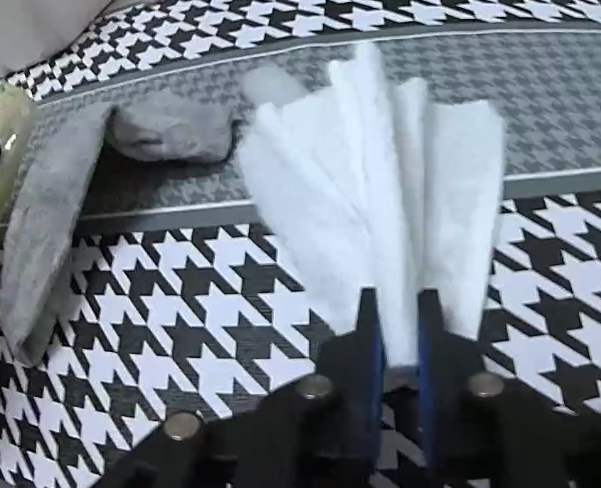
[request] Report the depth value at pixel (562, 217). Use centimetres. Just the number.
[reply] 13.2
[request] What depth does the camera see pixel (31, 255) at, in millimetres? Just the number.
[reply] 153
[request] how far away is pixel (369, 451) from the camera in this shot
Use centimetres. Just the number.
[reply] 7.3
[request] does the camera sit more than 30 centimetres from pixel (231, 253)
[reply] no
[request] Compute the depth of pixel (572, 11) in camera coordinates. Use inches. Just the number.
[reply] 7.7
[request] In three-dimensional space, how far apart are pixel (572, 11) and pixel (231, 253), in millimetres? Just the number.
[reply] 234
